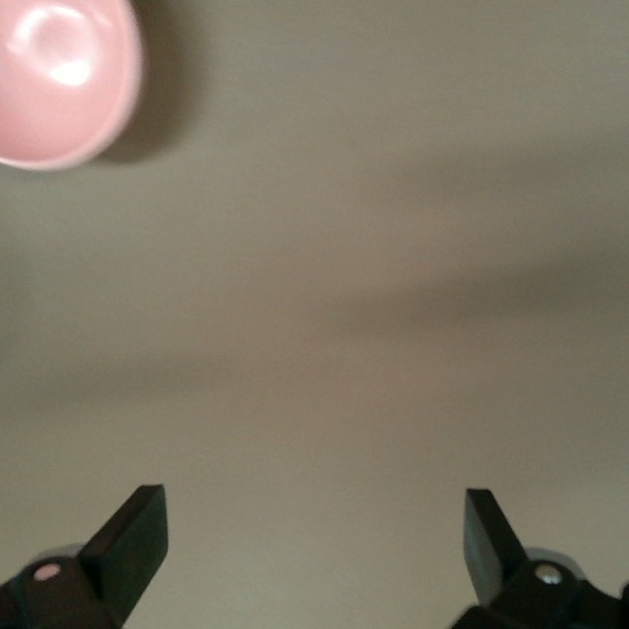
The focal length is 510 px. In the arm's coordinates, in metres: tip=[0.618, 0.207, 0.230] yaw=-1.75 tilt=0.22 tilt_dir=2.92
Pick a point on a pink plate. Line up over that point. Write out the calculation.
Pink plate: at (38, 77)
Where the gripper would land: (339, 291)
Error right in the picture ≈ -0.192 m
Error up in the picture ≈ 0.149 m
Picture right, in the arm's axes = (cos(yaw), sin(yaw)) = (cos(-1.75), sin(-1.75)) = (-0.178, -0.984)
Picture up, in the arm's axes = (-sin(yaw), cos(yaw)) = (0.984, -0.178)
Move = error right × picture right + error up × picture up = -0.192 × (-0.178, -0.984) + 0.149 × (0.984, -0.178) = (0.181, 0.162) m
Target = tip + move = (0.618, 0.207) + (0.181, 0.162) = (0.799, 0.369) m
Length of the move = √(0.181² + 0.162²) = 0.243 m
Lined up before moving (within 0.02 m)? 0.243 ≥ 0.02, so no
